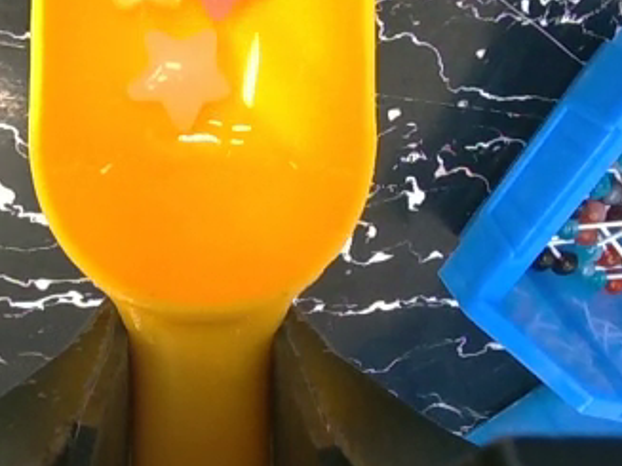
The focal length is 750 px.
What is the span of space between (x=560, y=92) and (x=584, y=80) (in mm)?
31

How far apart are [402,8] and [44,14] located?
246mm

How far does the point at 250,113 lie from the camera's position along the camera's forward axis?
0.115 meters

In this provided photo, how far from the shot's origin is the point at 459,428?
556 millimetres

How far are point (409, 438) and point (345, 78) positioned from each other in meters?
0.060

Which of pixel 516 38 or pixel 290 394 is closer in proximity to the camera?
pixel 290 394

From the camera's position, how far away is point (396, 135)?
14.84 inches

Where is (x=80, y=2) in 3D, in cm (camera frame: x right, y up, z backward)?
(-3.6, 3.6, -11.1)

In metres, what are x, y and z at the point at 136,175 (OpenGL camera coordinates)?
(-0.027, 0.009, -0.113)

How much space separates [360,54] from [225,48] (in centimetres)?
2.1

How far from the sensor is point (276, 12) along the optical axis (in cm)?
11.5

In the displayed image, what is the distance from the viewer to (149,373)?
0.377ft

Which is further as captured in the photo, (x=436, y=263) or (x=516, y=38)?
(x=436, y=263)

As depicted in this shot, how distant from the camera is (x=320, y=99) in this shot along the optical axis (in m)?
0.117

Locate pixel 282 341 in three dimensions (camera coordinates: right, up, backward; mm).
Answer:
(-5, -16, -113)

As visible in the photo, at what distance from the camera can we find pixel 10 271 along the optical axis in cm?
35.3

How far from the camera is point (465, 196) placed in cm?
41.6

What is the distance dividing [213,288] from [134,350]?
17 mm

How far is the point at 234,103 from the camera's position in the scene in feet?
0.377

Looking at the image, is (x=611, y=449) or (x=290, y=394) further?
(x=290, y=394)

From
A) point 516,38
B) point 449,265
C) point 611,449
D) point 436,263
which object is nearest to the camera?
point 611,449

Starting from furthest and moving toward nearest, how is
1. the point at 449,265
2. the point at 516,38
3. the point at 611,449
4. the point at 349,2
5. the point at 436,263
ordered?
the point at 436,263, the point at 449,265, the point at 516,38, the point at 349,2, the point at 611,449

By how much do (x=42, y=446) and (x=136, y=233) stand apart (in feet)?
0.151
